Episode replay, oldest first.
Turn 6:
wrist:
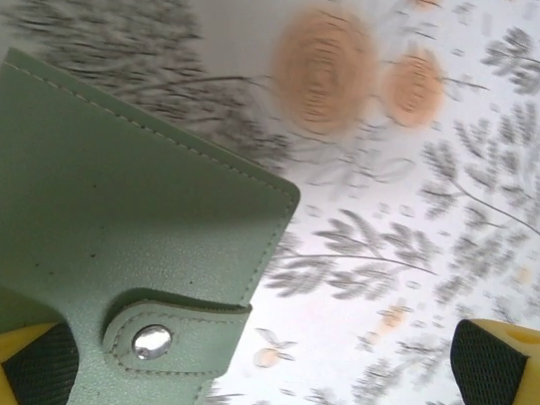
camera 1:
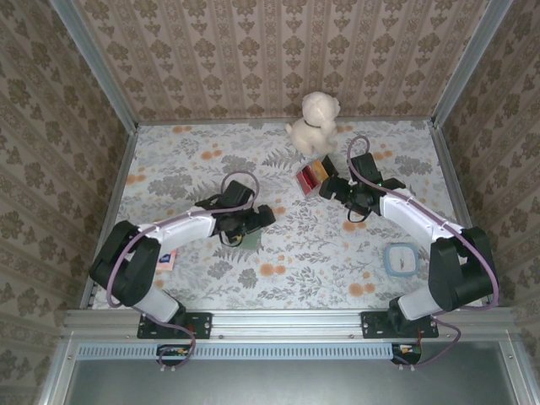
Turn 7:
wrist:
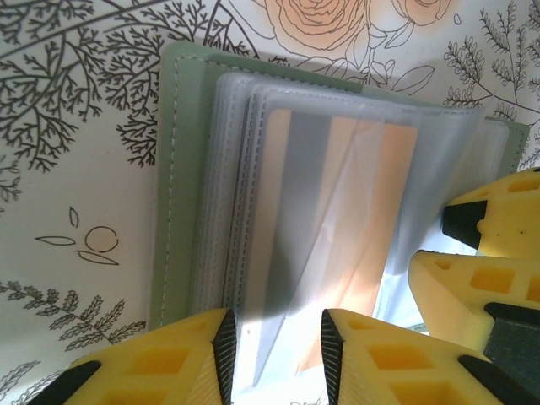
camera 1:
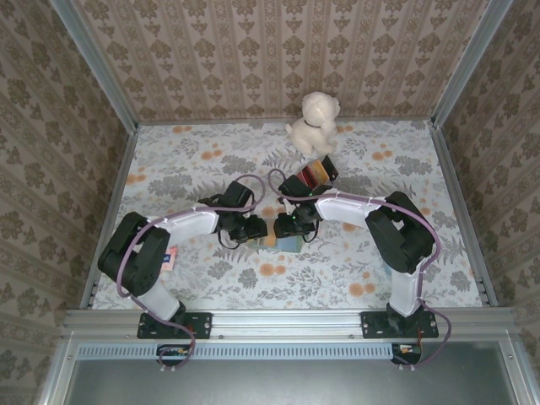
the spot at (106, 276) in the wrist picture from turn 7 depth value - 3.4 in
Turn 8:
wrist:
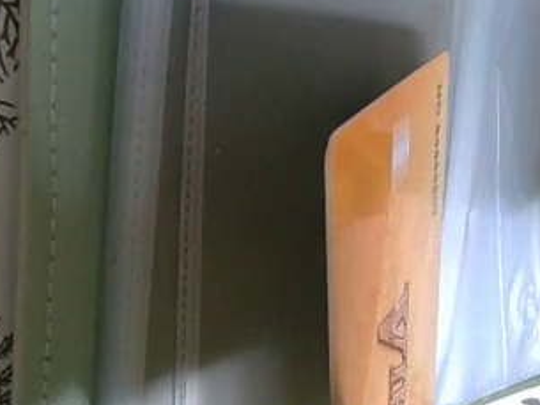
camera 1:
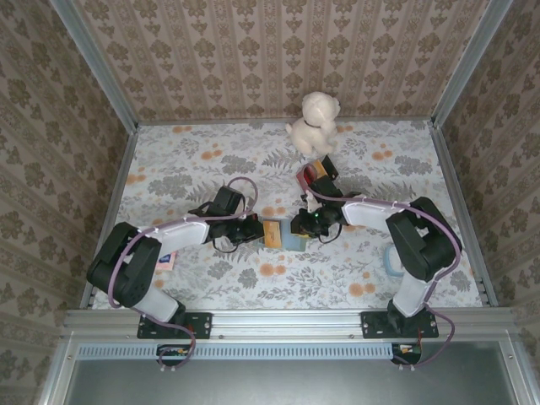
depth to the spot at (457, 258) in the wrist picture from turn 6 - 7.5 in
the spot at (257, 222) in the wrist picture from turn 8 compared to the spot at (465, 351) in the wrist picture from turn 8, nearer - The spot at (257, 222) in the wrist picture from turn 8
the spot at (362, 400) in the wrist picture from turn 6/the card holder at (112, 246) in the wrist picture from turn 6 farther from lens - The spot at (362, 400) in the wrist picture from turn 6
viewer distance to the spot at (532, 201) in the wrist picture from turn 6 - 8.2 in
